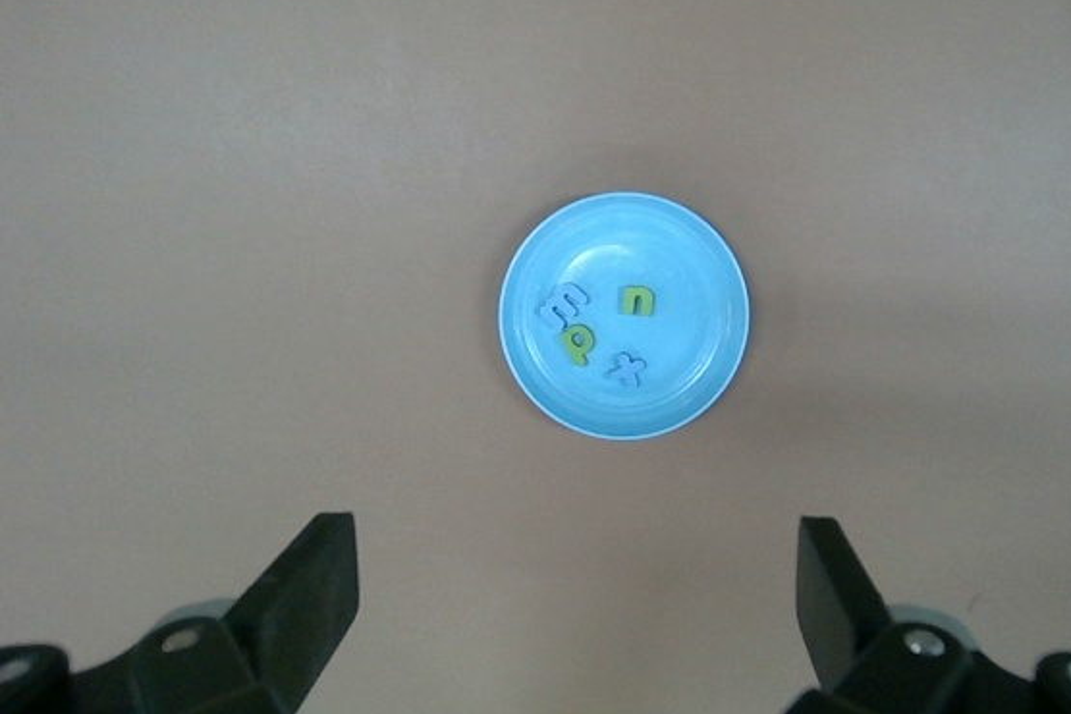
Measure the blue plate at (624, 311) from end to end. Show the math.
Real size ≈ 19.8 cm
Endpoints: (500, 316), (747, 316)
Size in pixels = 747 - 500 = 247 px
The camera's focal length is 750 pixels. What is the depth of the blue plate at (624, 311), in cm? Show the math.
Distance from the camera = focal length * real size / size in pixels = 750 * 19.8 / 247 = 60.1 cm
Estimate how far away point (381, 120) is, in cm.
60.2
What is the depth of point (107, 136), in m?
0.593
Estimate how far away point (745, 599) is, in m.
0.651
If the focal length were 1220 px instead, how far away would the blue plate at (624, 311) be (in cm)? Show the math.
Distance from the camera = focal length * real size / size in pixels = 1220 * 19.8 / 247 = 97.8 cm
